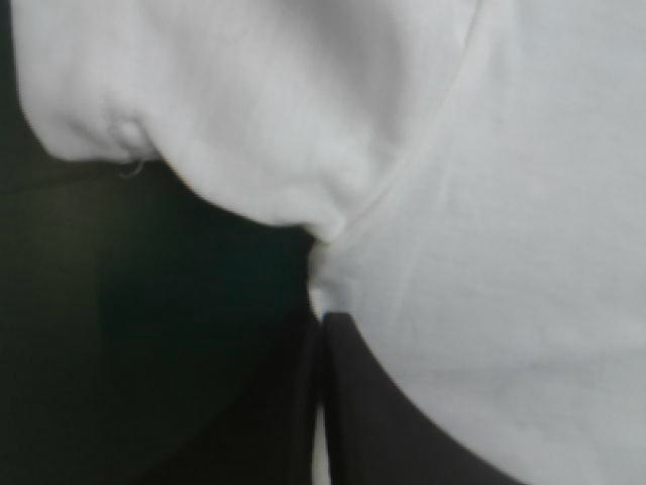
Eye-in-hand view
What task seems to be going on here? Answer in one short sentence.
The gripper seems to be handling a white garment, perhaps to fold or straighten it.
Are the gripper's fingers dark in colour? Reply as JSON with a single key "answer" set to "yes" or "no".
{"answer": "yes"}
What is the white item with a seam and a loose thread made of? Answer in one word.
Fabric
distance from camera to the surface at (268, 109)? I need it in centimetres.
about 10.1 centimeters
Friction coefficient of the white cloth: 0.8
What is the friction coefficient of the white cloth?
It is 0.8.
